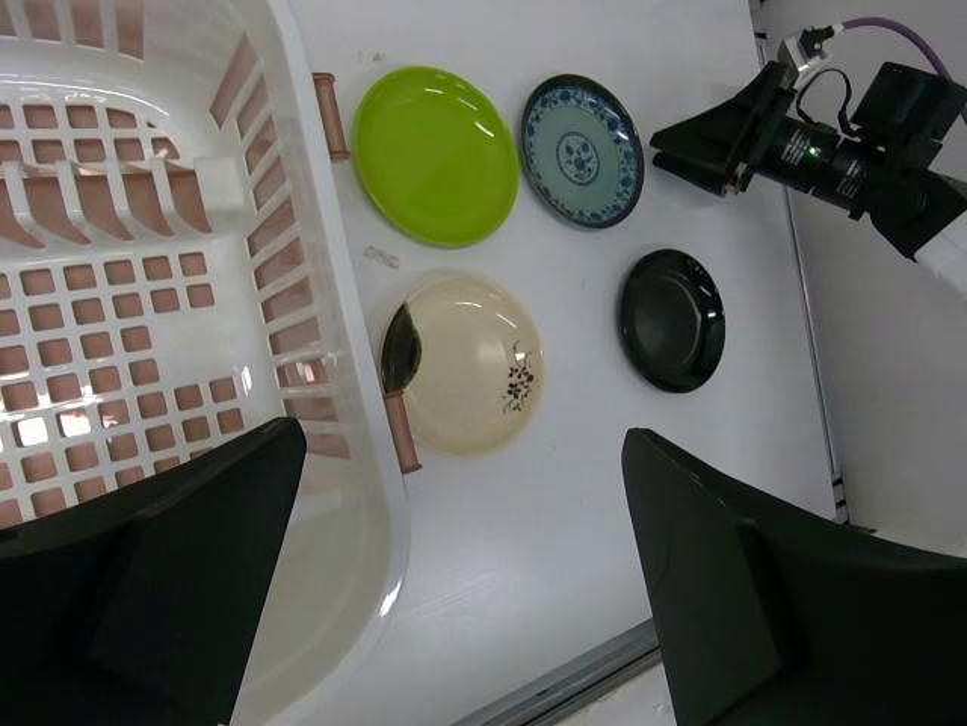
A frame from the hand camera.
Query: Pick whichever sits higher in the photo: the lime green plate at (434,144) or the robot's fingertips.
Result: The lime green plate at (434,144)
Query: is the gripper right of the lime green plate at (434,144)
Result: Yes
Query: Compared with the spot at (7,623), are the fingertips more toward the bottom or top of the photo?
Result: Top
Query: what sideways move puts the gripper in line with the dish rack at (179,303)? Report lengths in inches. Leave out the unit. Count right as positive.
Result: -7.8
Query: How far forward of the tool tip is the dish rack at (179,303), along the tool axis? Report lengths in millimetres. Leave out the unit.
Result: 197
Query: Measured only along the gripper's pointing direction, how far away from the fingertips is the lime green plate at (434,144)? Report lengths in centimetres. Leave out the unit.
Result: 38.2
